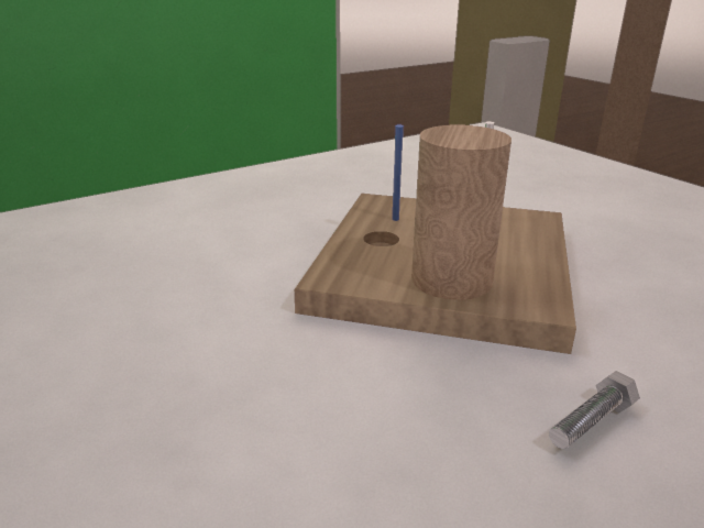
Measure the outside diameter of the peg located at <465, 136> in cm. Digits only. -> 3.8
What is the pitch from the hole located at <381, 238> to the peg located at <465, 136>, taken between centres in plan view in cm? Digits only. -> 5.5
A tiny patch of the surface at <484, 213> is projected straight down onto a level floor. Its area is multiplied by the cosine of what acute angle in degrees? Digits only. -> 90
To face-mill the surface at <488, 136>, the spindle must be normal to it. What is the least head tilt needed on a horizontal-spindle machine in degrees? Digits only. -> 90
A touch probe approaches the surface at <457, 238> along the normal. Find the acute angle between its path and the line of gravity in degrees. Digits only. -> 90
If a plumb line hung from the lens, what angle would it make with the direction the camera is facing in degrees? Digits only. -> 62
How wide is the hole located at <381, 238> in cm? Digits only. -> 2.0
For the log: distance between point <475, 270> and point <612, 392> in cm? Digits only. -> 7.4
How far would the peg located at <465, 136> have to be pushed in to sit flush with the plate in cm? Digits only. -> 6.8
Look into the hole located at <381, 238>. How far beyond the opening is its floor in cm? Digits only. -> 0.7
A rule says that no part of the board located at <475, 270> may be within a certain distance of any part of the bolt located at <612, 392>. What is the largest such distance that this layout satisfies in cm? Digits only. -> 2.4
